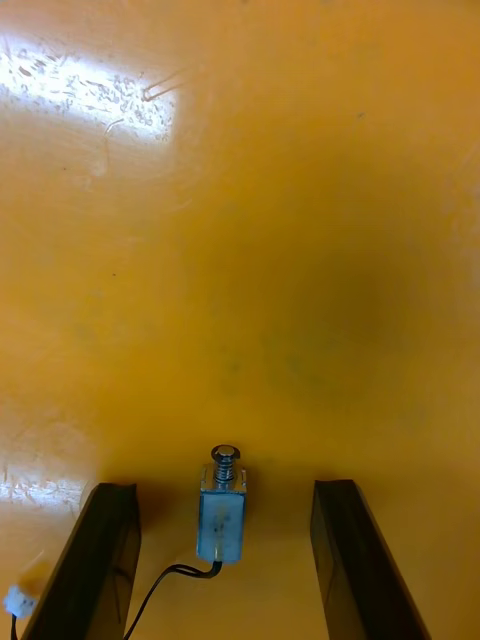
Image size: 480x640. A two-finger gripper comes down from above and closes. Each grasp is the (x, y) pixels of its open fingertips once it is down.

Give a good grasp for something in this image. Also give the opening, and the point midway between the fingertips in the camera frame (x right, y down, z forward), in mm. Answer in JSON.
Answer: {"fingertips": [[156, 493], [289, 494]], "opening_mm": 34, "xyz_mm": [-2, 47, 100]}

